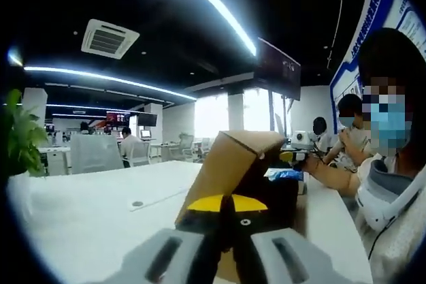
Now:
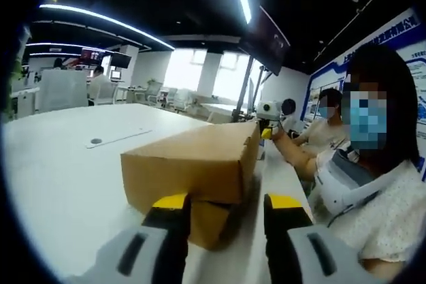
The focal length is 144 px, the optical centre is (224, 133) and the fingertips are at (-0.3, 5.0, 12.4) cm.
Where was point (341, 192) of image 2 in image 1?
[381, 208]
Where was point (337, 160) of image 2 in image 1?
[374, 175]
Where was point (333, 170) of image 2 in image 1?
[371, 188]
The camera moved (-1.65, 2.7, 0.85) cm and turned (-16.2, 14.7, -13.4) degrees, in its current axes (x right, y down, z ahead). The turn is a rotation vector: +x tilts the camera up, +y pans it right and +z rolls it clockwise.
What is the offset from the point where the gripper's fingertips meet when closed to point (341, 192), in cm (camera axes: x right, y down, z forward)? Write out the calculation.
In image 1: (381, 208)
Lens distortion: too large to triangulate
Depth ≈ 18.6 cm
Right of the camera ≈ 22.0 cm
Down from the camera ≈ 11.2 cm
Offset = (right, down, depth) − fingertips = (22.0, 11.2, 18.6) − (-0.3, 5.0, 12.4) = (22.3, 6.2, 6.2) cm
Between the fingers? no
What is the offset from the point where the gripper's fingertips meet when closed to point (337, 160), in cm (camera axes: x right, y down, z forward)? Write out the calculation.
In image 1: (374, 175)
Lens distortion: too large to triangulate
Depth ≈ 22.8 cm
Right of the camera ≈ 23.8 cm
Down from the camera ≈ 5.7 cm
Offset = (right, down, depth) − fingertips = (23.8, 5.7, 22.8) − (-0.3, 5.0, 12.4) = (24.1, 0.7, 10.4) cm
Between the fingers? no
